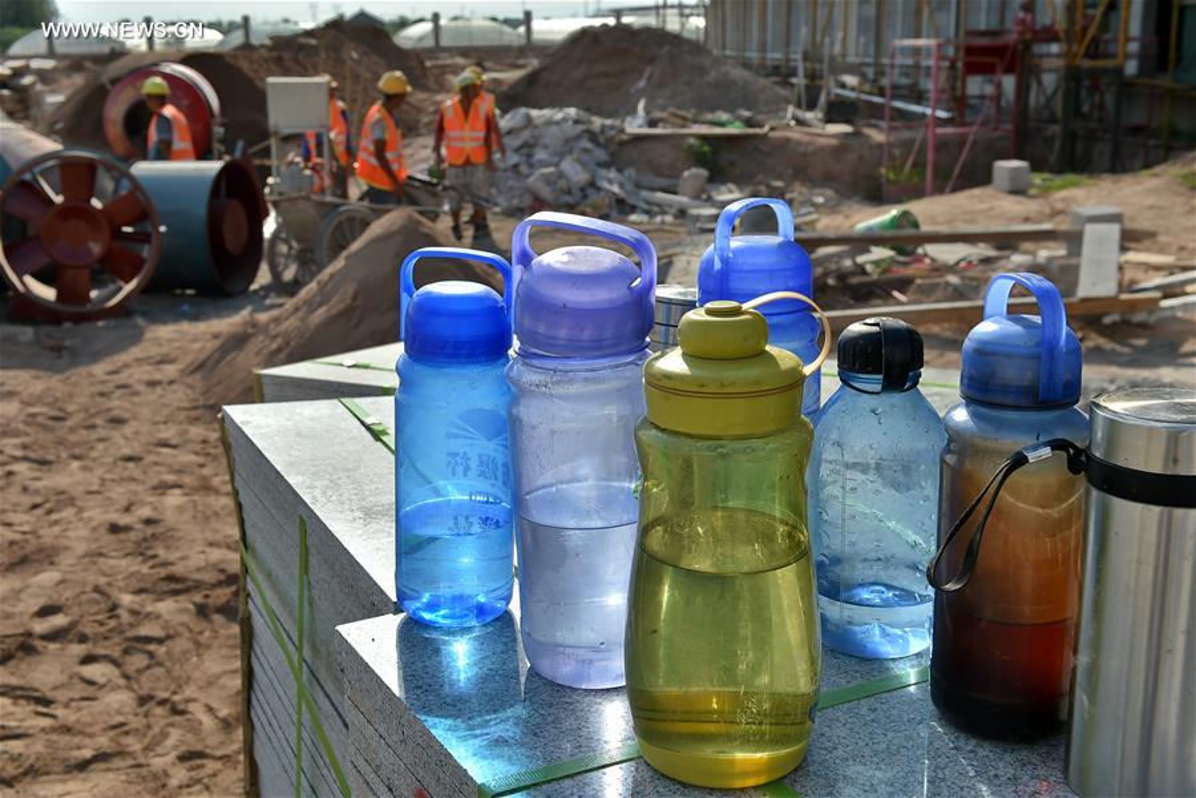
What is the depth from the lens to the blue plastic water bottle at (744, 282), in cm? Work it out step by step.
Edges: (776, 197), (810, 420)
Real span parallel to the image plane: about 37.6 cm
Apparent span = sqrt((810 - 776)^2 + (420 - 197)^2) = 226 px
Focal length: about 1270 px
Distance from the camera = focal length * real span / apparent span = 1270 * 37.6 / 226 = 211.3 cm
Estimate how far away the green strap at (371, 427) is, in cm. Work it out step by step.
Edges: (343, 398), (394, 452)
Real span parallel to the image plane: about 19.7 cm
Apparent span = sqrt((394 - 343)^2 + (452 - 398)^2) = 74 px
Distance from the camera = focal length * real span / apparent span = 1270 * 19.7 / 74 = 338.1 cm
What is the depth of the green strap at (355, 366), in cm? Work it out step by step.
Edges: (315, 363), (395, 366)
Real span parallel to the image plane: about 28.4 cm
Apparent span = sqrt((395 - 315)^2 + (366 - 363)^2) = 80 px
Distance from the camera = focal length * real span / apparent span = 1270 * 28.4 / 80 = 450.9 cm
